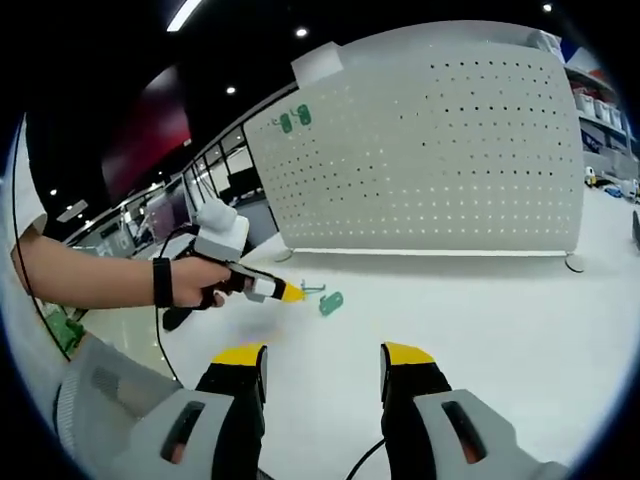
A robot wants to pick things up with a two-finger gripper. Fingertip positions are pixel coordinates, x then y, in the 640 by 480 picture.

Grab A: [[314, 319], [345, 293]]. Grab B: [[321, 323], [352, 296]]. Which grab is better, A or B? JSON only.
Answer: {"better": "A", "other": "slips"}

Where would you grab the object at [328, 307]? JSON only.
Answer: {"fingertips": [[310, 322], [351, 291]]}

